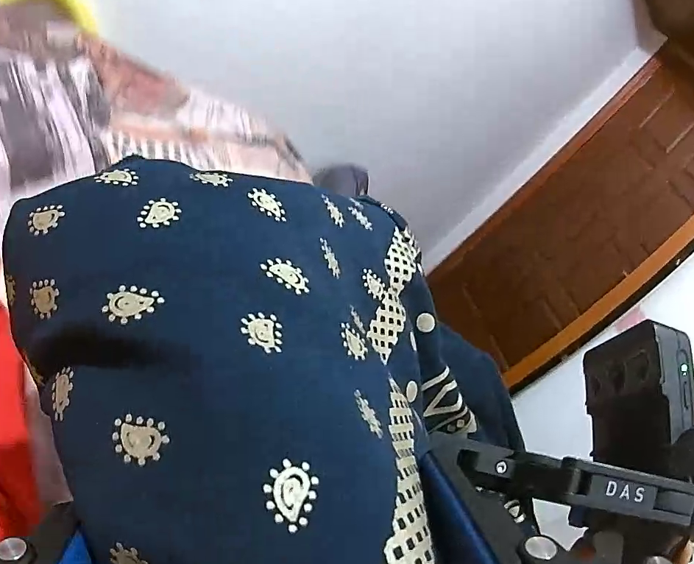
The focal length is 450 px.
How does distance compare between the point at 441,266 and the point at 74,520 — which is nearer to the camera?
the point at 74,520

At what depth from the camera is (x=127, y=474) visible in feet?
0.228

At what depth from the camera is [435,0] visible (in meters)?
1.335

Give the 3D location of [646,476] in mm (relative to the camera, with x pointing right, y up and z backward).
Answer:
(135, -77, -152)

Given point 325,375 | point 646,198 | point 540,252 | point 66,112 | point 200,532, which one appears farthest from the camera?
point 540,252

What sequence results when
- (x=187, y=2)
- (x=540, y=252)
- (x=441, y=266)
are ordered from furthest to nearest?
(x=441, y=266), (x=540, y=252), (x=187, y=2)

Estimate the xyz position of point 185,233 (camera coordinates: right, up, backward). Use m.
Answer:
(-0.034, 0.011, -0.092)

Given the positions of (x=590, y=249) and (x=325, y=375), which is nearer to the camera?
(x=325, y=375)

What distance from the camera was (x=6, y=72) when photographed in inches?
14.04

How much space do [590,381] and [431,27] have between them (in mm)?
1540

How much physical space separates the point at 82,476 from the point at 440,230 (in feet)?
7.711

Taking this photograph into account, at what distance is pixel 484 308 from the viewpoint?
210.2 cm

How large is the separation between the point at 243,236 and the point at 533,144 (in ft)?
7.579

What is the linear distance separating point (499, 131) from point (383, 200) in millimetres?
648

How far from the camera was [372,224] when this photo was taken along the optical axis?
147mm

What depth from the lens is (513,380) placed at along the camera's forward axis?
1.296m

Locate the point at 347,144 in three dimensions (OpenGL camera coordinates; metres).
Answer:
(0.014, 0.536, -1.711)

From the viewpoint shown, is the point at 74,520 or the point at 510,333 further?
the point at 510,333

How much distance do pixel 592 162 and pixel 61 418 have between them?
7.469 ft

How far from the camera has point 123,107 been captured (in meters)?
0.531

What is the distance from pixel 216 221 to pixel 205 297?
2.1 centimetres

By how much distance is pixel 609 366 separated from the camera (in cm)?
21.6

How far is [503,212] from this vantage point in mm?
2173
